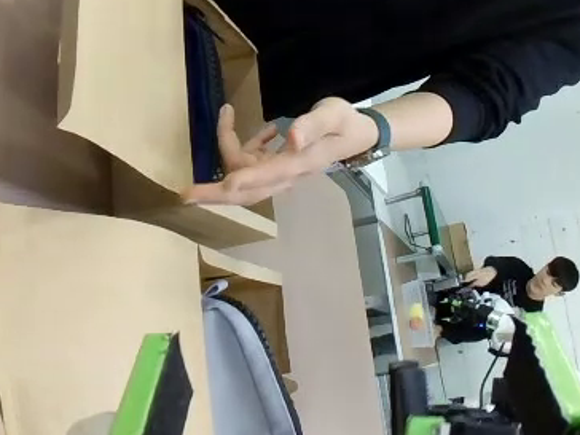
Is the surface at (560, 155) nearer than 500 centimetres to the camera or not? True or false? True
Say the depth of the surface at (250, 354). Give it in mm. 488 millimetres
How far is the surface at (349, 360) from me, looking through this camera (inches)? 42.4 inches
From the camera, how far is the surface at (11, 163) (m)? 0.389 metres
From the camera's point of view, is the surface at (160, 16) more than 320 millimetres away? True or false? True
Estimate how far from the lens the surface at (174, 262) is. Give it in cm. 41.5 centimetres
